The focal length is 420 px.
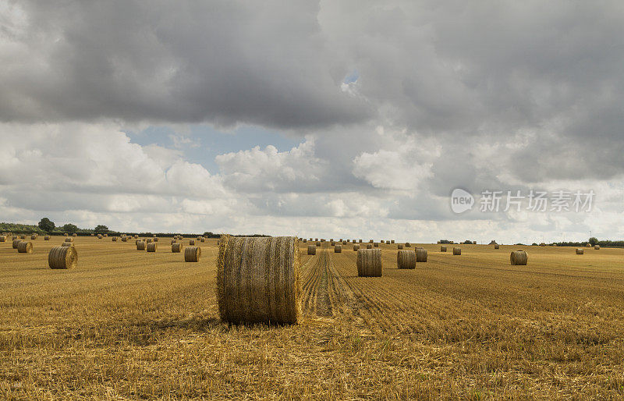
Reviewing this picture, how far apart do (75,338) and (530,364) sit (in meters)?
9.09

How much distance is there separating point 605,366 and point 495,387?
2.70m

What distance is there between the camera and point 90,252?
148ft

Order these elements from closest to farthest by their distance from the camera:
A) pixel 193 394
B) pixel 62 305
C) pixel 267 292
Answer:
pixel 193 394, pixel 267 292, pixel 62 305

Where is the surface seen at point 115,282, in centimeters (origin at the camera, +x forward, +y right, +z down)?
(1870, -870, 365)

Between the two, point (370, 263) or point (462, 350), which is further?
point (370, 263)

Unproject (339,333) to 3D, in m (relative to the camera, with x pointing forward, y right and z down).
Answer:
(9.44, 0.62, 2.98)

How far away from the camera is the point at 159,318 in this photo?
11.0 meters

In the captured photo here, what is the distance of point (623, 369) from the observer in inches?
287

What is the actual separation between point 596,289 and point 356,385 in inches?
651

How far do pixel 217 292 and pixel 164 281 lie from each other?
10099 mm

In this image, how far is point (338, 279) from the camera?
72.0 feet

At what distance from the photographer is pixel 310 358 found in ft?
25.1

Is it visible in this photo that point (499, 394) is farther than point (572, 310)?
No

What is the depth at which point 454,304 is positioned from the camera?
13.5 meters

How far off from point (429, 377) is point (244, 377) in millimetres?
2934

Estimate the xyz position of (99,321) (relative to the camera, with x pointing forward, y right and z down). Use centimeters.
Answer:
(1046, -527, 301)

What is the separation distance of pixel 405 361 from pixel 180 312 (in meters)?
6.70

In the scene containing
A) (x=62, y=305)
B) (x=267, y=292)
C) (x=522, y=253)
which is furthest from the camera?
(x=522, y=253)

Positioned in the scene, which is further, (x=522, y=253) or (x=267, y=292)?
(x=522, y=253)

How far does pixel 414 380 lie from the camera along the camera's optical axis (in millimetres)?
6488

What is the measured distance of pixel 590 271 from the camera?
98.2 feet

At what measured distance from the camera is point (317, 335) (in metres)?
9.42
